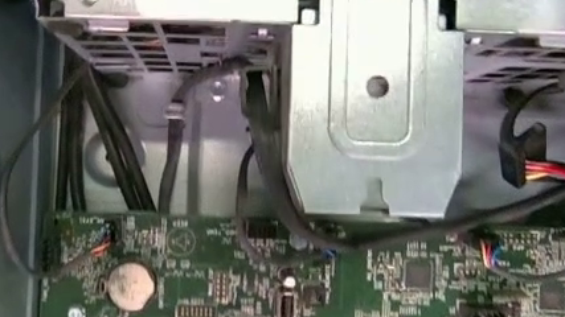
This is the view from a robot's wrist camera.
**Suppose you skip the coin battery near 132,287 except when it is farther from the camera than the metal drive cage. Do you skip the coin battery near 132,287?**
No

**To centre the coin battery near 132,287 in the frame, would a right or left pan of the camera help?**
Left

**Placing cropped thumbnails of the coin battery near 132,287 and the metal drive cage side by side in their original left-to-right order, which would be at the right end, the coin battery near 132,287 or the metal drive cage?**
The metal drive cage

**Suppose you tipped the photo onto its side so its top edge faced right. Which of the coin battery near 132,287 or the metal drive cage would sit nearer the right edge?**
The metal drive cage

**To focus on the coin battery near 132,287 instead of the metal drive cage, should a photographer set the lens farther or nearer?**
Farther

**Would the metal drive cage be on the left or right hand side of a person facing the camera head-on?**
Left

